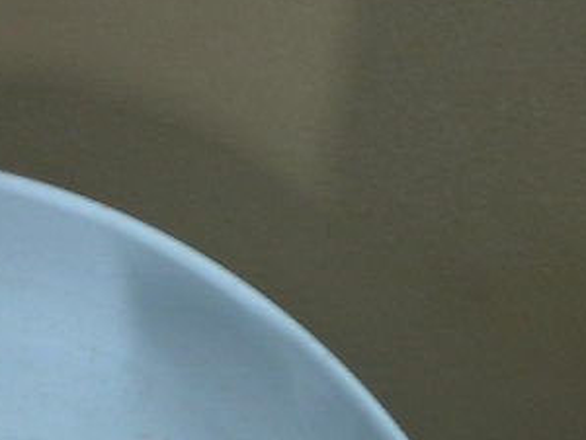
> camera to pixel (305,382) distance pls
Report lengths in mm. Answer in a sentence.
Pixel (305,382) sits about 151 millimetres away.
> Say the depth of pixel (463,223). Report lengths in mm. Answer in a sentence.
I'd estimate 163 millimetres.
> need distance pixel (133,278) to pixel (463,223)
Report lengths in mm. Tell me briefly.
59 millimetres or so.
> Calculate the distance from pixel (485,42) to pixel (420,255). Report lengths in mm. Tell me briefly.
roughly 41 millimetres
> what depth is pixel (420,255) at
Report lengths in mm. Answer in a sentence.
I'd estimate 165 millimetres.
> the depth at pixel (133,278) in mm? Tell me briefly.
Approximately 156 millimetres.
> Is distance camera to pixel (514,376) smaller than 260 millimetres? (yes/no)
Yes
